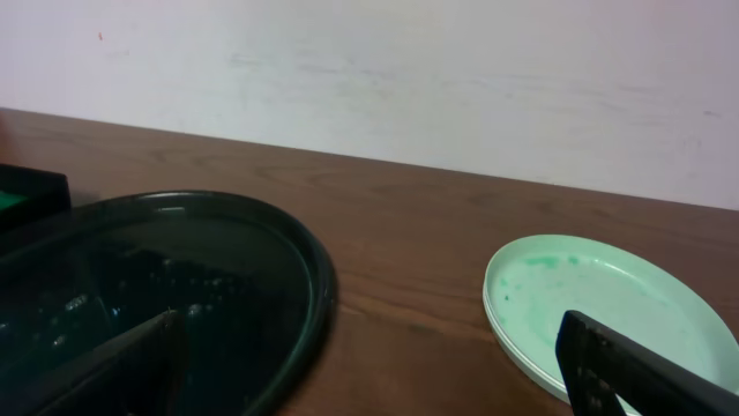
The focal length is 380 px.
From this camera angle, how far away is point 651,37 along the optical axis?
44.7 cm

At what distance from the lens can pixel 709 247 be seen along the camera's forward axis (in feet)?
1.424

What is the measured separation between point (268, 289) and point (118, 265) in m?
0.155

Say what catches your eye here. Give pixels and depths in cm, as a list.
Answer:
- plain pale wall (463,69): 52.2 cm

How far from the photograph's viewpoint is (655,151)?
503 millimetres

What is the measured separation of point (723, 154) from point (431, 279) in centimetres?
43.8

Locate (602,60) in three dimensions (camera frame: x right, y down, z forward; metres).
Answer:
(0.300, -0.185, 0.471)

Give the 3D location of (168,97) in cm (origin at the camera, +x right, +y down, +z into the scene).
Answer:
(-36.9, -20.3, 69.3)

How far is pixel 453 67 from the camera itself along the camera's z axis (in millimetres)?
524

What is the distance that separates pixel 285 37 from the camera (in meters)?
0.573

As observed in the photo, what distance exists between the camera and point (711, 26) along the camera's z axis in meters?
0.428

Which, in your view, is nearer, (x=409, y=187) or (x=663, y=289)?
(x=663, y=289)

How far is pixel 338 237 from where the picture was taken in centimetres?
42.8

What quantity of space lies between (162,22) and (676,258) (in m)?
0.807

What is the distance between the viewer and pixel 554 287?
0.348 meters

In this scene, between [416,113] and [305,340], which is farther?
[416,113]

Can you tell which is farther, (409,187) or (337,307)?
(409,187)

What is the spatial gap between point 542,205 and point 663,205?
0.177 metres
